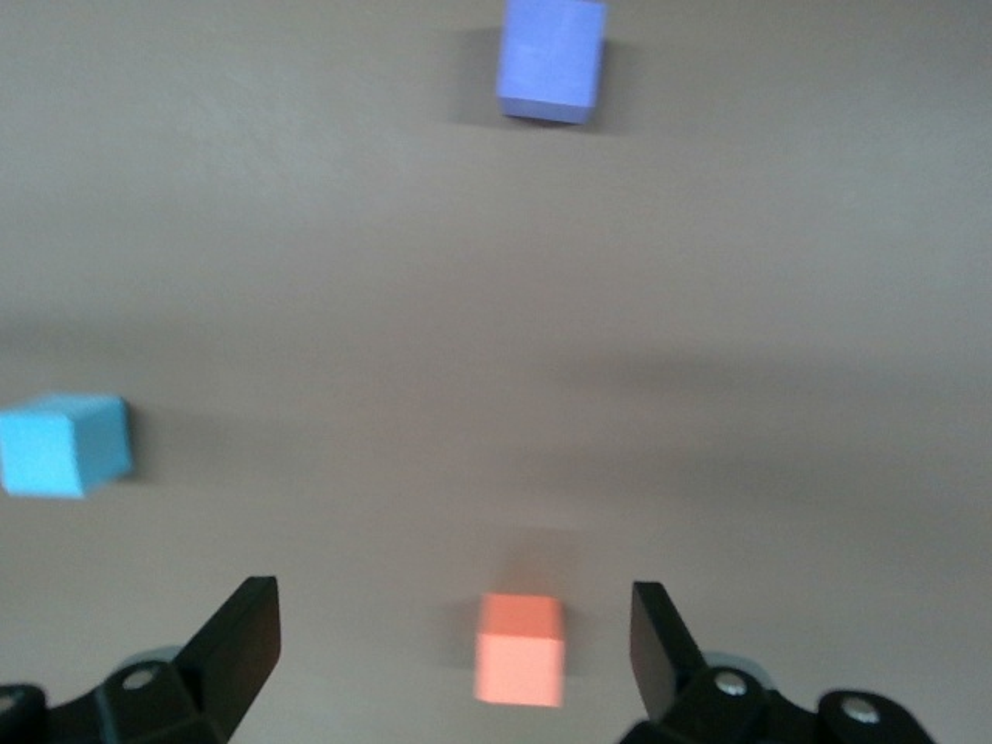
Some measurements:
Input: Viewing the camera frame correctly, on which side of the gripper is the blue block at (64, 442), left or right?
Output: Left.
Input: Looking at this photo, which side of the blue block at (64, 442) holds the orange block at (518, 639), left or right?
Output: Right.
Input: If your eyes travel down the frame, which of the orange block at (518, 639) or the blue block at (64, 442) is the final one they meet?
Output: The orange block.
